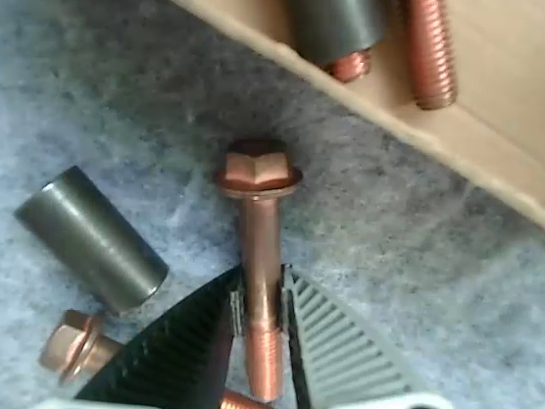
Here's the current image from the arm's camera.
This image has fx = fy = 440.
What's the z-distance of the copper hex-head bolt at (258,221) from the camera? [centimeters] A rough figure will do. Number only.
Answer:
10
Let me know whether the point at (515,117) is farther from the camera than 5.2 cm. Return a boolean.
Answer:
true
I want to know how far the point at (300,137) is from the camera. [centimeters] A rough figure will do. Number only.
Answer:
11
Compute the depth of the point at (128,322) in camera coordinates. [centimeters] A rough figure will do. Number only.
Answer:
12
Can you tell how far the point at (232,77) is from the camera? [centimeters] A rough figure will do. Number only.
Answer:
10
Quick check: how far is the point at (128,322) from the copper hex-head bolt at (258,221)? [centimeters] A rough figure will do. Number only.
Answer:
5
